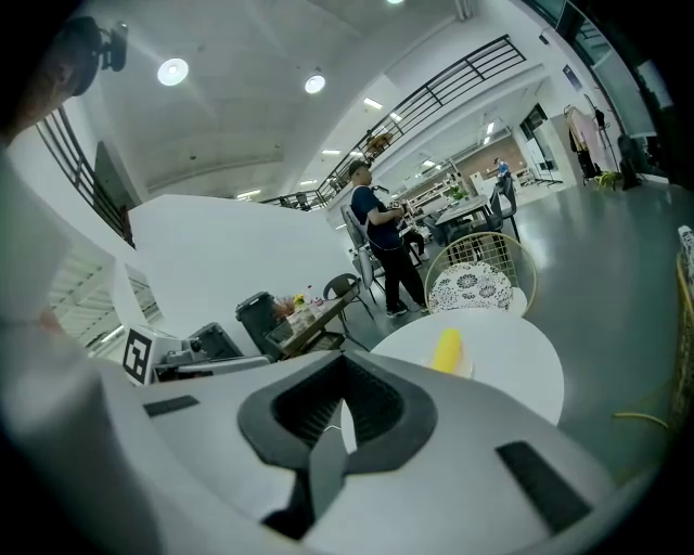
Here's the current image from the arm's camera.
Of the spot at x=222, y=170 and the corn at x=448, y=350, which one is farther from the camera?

spot at x=222, y=170

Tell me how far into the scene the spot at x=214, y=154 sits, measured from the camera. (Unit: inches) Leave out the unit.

135.5

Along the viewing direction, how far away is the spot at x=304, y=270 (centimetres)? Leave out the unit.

320.9

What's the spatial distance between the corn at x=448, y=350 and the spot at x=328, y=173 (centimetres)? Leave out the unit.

689.1

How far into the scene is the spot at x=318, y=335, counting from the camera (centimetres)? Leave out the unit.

169.7

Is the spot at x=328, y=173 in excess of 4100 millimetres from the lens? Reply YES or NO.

YES

